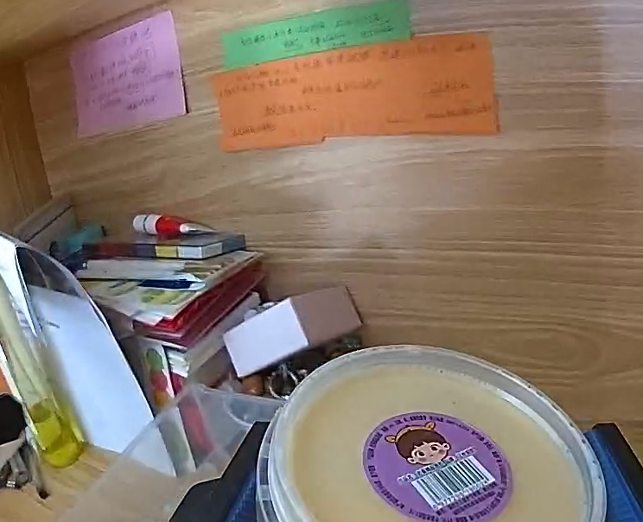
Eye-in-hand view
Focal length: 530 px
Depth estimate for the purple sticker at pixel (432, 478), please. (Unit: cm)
9.3cm.
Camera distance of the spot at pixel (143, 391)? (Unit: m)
0.363m.
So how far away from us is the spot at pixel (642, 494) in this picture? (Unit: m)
0.074m.
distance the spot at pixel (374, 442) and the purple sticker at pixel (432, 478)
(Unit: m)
0.014m.
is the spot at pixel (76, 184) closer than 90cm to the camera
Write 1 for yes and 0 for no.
1
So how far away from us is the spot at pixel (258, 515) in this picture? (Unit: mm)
94mm.
